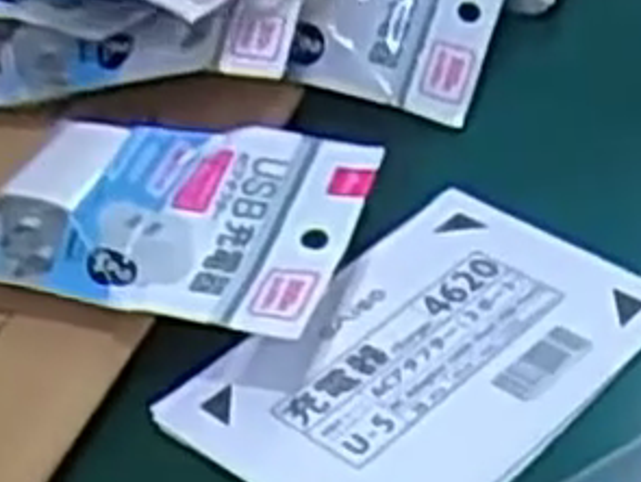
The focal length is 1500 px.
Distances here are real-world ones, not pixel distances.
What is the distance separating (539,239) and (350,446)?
0.12 meters

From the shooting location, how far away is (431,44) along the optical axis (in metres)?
0.60

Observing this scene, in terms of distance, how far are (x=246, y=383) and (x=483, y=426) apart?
81 millimetres

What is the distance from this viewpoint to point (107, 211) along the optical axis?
51.8cm

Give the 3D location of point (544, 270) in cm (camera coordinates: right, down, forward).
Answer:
(7.8, 1.0, 52.0)

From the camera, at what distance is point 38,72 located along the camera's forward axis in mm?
615

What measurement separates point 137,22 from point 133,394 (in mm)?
162

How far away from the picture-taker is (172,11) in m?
0.55

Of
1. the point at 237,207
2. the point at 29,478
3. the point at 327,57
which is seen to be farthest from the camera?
the point at 327,57

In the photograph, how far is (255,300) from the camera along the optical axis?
19.07 inches

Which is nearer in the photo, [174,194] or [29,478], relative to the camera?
[29,478]

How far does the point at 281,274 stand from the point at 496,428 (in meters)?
0.09

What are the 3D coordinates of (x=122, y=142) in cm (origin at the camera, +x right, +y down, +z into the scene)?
(-7.0, -3.5, 54.0)

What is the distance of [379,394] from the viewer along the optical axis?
483mm

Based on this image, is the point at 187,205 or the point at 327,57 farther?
the point at 327,57

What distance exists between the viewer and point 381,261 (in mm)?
536

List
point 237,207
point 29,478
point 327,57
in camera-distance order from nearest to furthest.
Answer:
point 29,478 → point 237,207 → point 327,57

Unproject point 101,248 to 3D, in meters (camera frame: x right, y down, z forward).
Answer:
(-0.072, 0.003, 0.499)

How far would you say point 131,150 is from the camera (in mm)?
538

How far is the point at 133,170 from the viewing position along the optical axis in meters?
0.54

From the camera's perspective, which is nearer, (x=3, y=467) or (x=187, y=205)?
(x=3, y=467)

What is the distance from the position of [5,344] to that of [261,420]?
0.09 m

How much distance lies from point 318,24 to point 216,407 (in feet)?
0.61
